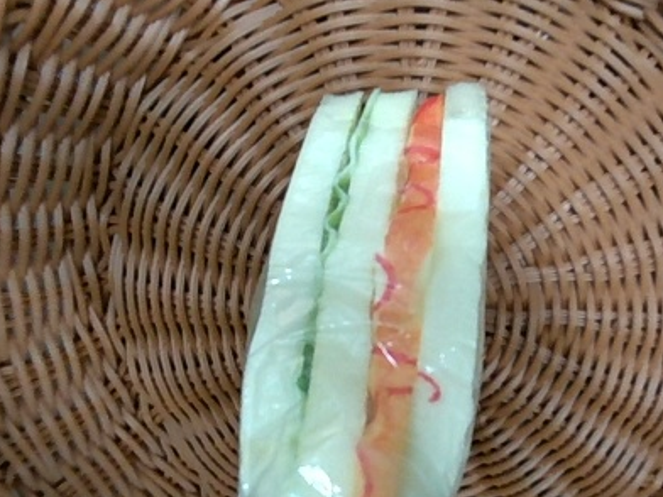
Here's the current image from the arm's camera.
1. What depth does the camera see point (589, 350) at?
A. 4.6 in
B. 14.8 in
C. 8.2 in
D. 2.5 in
C.
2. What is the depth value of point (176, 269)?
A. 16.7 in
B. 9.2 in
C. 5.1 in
B.
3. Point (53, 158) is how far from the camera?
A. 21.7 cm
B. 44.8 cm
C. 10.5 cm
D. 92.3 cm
A.
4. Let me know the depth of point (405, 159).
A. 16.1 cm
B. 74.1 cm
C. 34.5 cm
A.
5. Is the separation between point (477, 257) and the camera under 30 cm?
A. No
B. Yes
B.
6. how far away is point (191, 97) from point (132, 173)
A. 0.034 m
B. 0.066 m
A.
